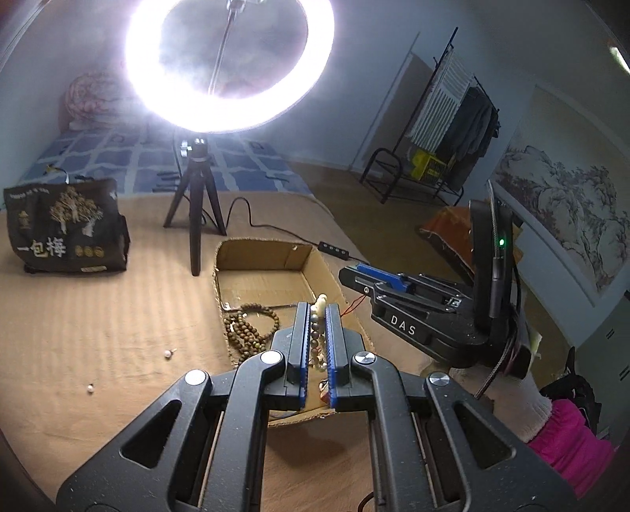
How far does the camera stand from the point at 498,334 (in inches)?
4.34

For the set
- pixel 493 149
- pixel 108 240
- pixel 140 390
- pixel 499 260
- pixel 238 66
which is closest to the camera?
pixel 499 260

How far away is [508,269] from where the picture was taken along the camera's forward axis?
0.11 metres

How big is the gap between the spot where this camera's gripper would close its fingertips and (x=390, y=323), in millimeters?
57

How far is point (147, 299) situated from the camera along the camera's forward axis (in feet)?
0.91

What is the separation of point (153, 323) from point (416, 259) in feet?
4.59

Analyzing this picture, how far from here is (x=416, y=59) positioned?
1.54 m

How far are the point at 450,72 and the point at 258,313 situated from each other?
2113 millimetres

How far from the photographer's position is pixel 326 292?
37.9 centimetres

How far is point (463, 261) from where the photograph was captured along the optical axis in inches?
56.49

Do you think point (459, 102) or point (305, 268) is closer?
point (305, 268)

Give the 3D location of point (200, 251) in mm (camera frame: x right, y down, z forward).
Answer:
(-183, 4, 354)

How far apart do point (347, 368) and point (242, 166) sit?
76.5 centimetres

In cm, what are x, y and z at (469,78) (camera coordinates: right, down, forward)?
(136.0, -150.6, 141.3)

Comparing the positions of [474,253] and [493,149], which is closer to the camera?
[474,253]

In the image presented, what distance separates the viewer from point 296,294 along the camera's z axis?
0.39 m

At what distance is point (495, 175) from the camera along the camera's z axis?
2403 mm

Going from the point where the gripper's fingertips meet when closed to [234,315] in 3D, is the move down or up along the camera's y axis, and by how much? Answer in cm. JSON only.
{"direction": "down", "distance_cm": 5.7}

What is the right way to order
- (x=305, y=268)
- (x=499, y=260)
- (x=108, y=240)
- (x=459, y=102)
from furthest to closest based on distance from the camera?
(x=459, y=102), (x=305, y=268), (x=108, y=240), (x=499, y=260)

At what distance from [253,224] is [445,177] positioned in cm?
234.9

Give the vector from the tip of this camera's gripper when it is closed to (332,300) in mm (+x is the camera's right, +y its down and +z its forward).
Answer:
(25, 44, 236)

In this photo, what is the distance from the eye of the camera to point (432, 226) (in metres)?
1.59

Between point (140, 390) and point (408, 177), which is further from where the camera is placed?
point (408, 177)

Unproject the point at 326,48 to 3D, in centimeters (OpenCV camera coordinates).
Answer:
(1.3, -25.1, 22.8)

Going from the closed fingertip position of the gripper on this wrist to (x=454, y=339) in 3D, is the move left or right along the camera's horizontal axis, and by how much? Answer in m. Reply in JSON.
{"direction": "right", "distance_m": 0.081}

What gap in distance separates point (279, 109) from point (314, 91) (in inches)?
59.98

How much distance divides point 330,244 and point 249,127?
308mm
